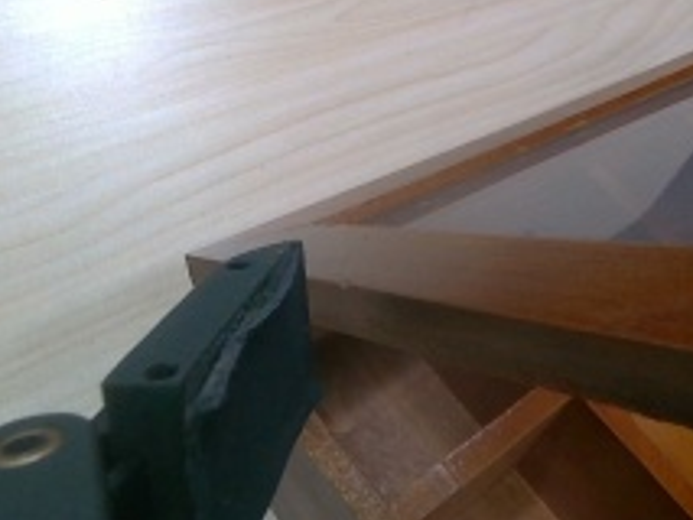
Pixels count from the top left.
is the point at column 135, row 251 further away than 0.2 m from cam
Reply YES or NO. YES
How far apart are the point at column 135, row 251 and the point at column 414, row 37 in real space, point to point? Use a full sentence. The segment joining the point at column 135, row 251 and the point at column 414, row 37 has a length of 0.176 m.
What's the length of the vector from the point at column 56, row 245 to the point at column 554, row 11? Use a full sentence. The direct distance between the point at column 56, row 245 and the point at column 554, row 11 works out to 0.286 m.
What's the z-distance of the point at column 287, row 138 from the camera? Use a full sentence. The z-distance from the camera to the point at column 287, row 138 is 0.283 m.
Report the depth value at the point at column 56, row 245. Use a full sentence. In this image, the depth of the point at column 56, row 245 is roughly 0.237 m.
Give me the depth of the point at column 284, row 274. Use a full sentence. The point at column 284, row 274 is at a depth of 0.098 m.
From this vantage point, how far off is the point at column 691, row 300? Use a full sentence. From where the picture was taken, the point at column 691, row 300 is about 0.075 m away.
